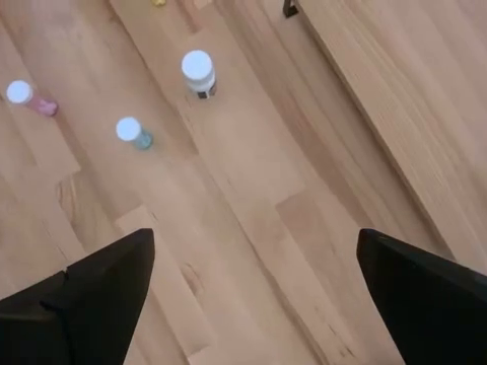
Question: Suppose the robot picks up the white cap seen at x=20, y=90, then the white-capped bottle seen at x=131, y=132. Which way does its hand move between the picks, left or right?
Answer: right

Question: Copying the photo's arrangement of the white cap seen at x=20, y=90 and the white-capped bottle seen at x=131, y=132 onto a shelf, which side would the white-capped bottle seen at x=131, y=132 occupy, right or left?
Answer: right

